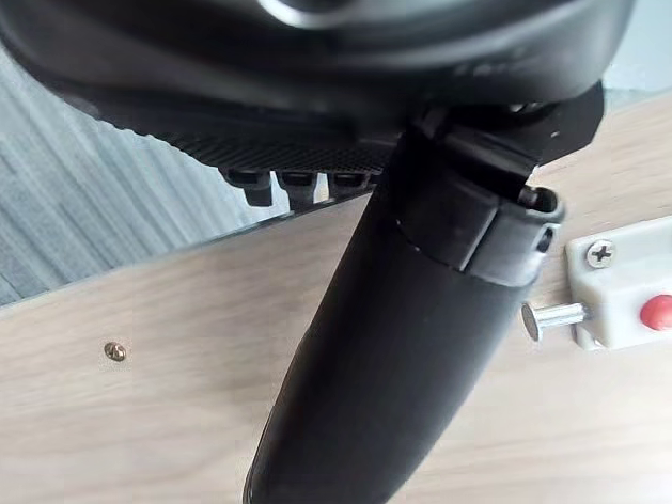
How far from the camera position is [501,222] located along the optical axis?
0.040 m

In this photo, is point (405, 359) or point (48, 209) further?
point (48, 209)

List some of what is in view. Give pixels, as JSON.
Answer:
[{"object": "white latch", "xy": [625, 306]}]

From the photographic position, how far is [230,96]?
0.154ft

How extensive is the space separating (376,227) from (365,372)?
2.2cm

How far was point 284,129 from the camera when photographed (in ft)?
0.181

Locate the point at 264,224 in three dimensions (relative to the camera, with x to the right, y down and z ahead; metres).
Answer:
(-0.024, -0.009, 0.108)

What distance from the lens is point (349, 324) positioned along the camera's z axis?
48 millimetres

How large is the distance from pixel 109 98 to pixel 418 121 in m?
0.045

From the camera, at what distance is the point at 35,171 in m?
0.665

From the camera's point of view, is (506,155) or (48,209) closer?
(506,155)

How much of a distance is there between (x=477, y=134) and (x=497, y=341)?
1.20 inches

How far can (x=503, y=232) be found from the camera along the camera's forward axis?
0.041 meters

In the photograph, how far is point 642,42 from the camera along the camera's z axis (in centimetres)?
10.6

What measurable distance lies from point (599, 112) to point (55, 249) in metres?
0.912

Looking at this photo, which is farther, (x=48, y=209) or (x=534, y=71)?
(x=48, y=209)

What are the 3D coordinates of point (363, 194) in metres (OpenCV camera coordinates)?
(0.008, -0.017, 0.094)

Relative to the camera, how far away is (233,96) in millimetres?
47
